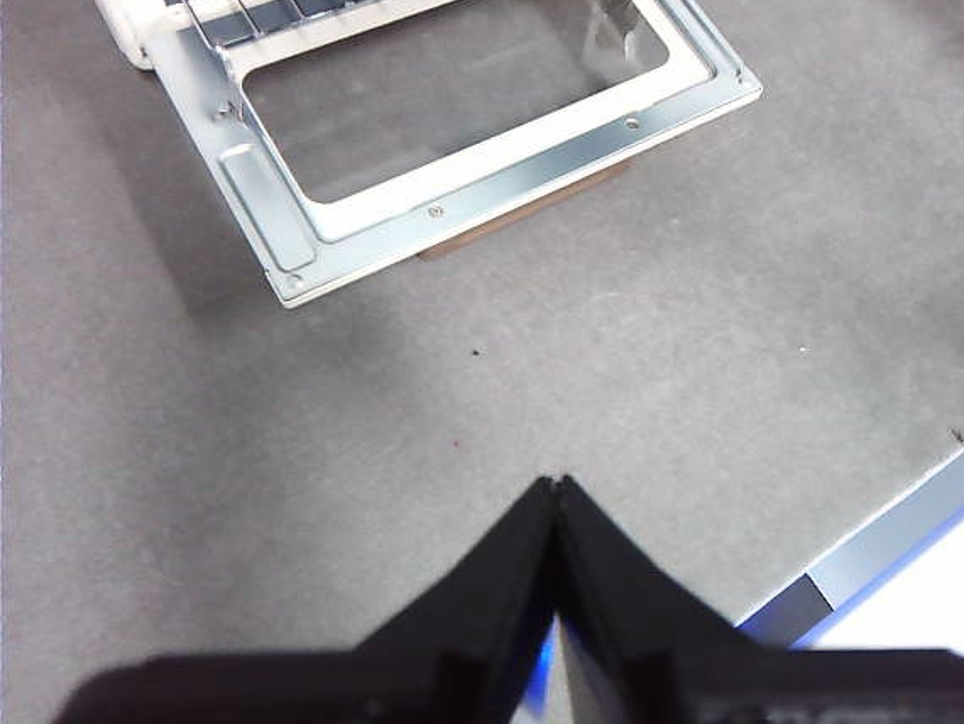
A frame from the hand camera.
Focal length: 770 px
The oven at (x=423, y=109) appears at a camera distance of 18 in.
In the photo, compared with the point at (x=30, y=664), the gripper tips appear higher.
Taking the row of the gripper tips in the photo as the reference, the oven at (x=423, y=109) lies above it.
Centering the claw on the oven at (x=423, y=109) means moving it 3 in left and 2 in up.
